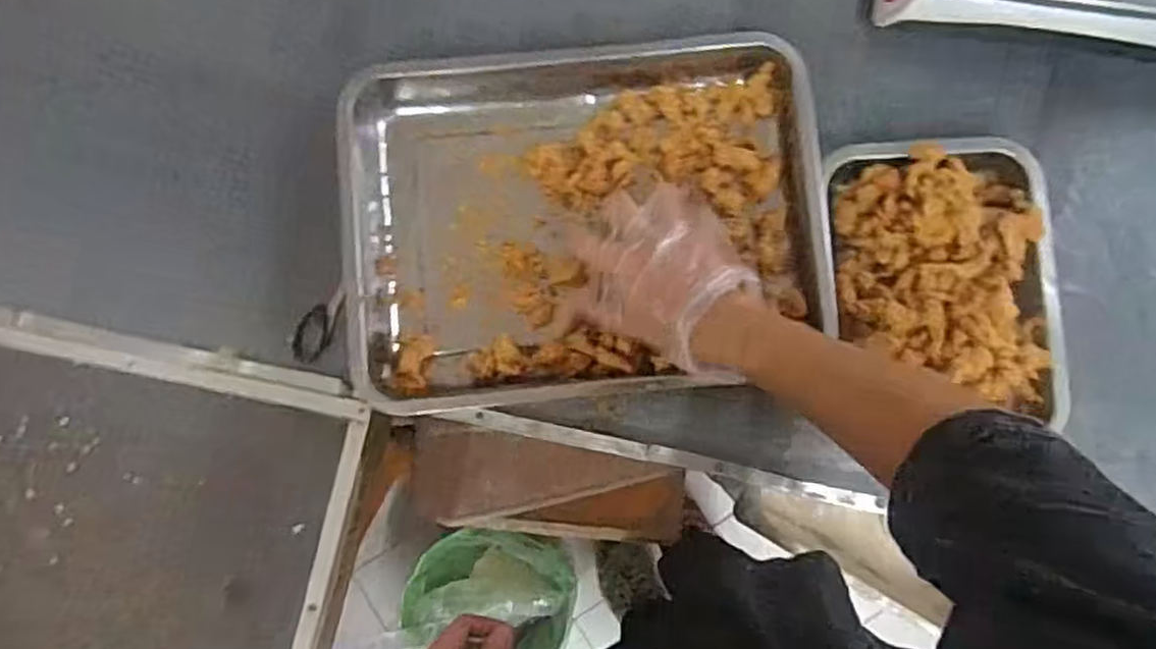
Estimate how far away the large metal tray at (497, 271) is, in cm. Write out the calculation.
Opposite edges: (342, 245), (822, 200)
Physical size: about 41.1 cm
Size in pixels = sqrt((822 - 342)^2 + (245 - 200)^2) = 482 px
Focal length: about 760 px
Depth = focal length * physical size / size in pixels = 760 * 41.1 / 482 = 64.8 cm
